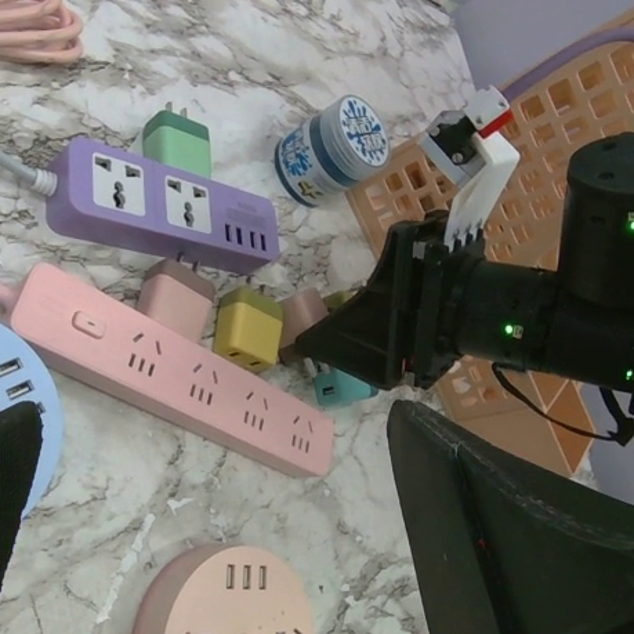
Prompt: If you had to point to where the pink power strip at 101,341 isn't, would you point right or left of centre?
Response: right

Prompt: If the robot shifts sideways to the camera's left, does it go toward or away from the plug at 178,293?
Response: toward

Prompt: Going by the picture, should the plug be shifted left or right to make it less off-centre?
Response: right

